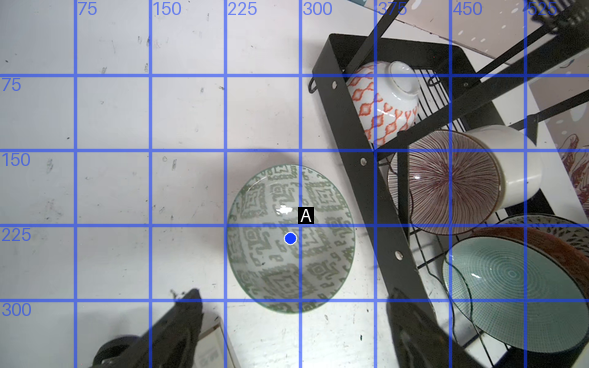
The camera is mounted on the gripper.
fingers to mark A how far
From the end effector fingertips to mark A it is 0.132m.

